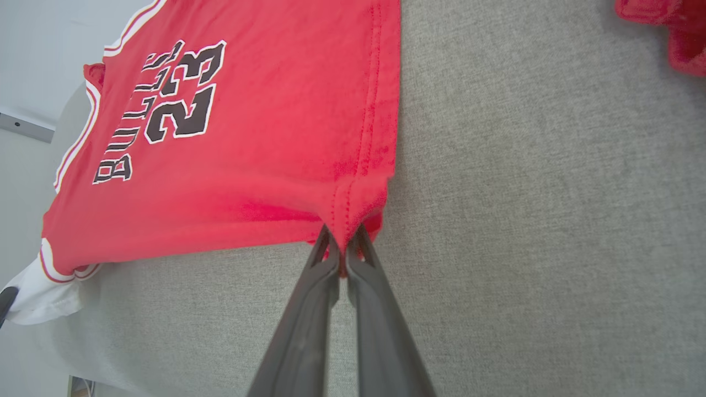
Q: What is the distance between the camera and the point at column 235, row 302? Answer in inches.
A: Approx. 7.0 inches.
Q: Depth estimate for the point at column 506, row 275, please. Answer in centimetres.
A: Approx. 12.2 centimetres.
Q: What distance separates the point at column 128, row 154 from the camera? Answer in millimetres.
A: Approx. 235 millimetres.
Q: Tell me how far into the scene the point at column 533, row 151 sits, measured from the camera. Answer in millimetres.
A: Approx. 119 millimetres.
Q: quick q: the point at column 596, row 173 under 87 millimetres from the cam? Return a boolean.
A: False
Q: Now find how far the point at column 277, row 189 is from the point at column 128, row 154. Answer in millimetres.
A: Approx. 182 millimetres.
